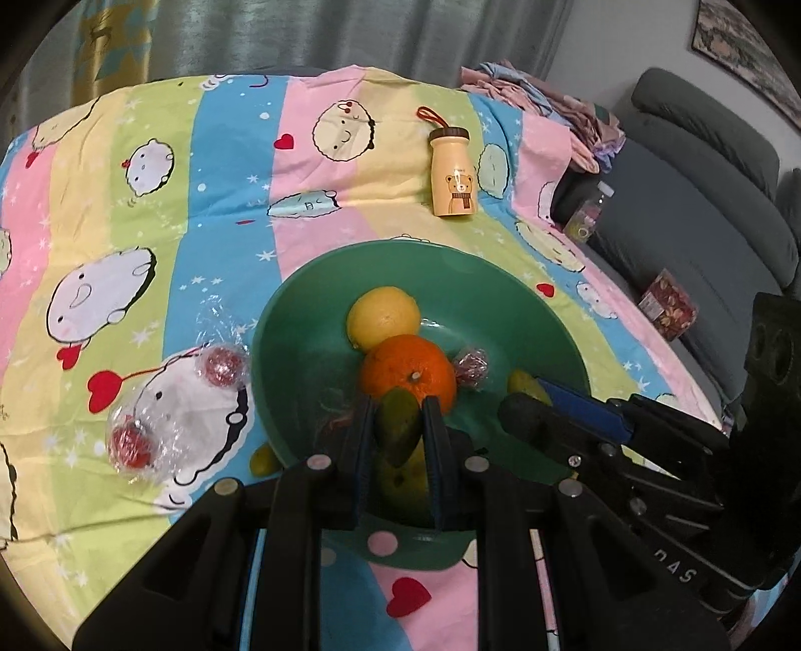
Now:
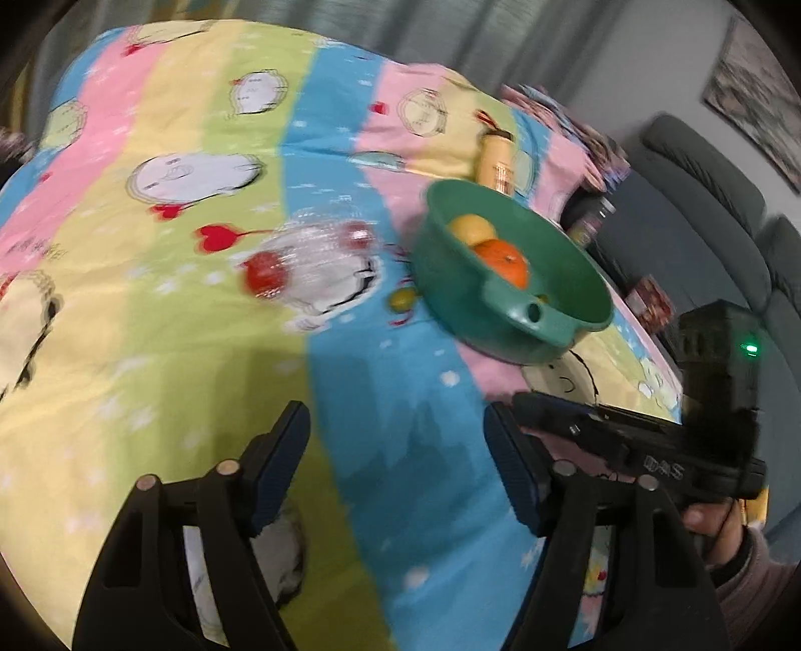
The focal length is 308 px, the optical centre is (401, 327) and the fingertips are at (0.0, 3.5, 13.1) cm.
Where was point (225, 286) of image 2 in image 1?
[107, 457]
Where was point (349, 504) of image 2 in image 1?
out of view
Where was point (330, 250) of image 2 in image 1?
[199, 390]
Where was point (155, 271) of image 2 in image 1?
[61, 441]
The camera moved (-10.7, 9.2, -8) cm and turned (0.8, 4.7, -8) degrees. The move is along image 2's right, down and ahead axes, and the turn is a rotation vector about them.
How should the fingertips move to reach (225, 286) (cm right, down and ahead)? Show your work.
Match in image 1: (107, 457)
Lens distortion: too large to triangulate
Estimated depth ≈ 18.7 cm
Right of the camera ≈ -12.3 cm
Down from the camera ≈ -2.8 cm
From the fingertips = (right, down, depth) - fingertips = (-12.3, -2.8, 18.7) - (0.0, 3.5, 13.1) = (-12.3, -6.3, 5.6) cm
Between the fingers? no
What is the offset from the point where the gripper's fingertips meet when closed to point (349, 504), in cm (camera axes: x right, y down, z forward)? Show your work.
Match in image 1: out of view, so can't triangulate
Estimated depth ≈ 13.3 cm
Right of the camera ≈ -2.6 cm
Down from the camera ≈ 8.8 cm
From the fingertips = (right, down, depth) - fingertips = (-2.6, 8.8, 13.3) - (0.0, 3.5, 13.1) = (-2.6, 5.3, 0.2) cm
Between the fingers? no
